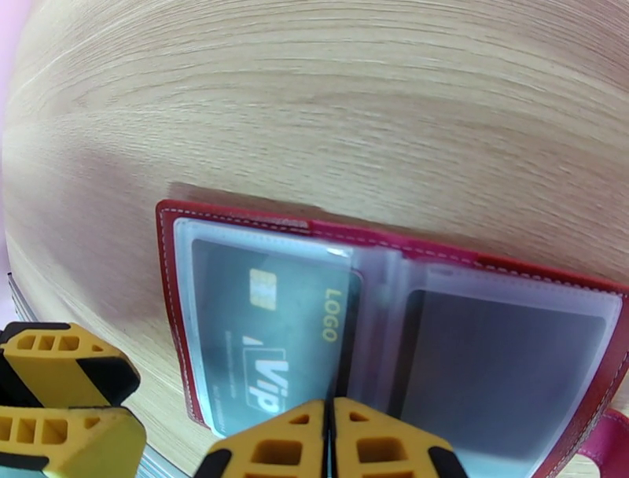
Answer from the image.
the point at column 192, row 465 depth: 17 centimetres
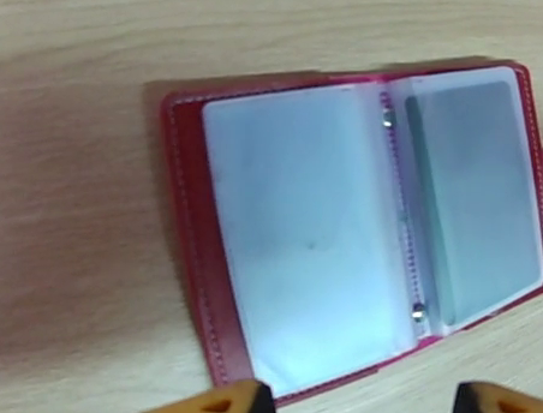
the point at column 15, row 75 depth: 13 centimetres
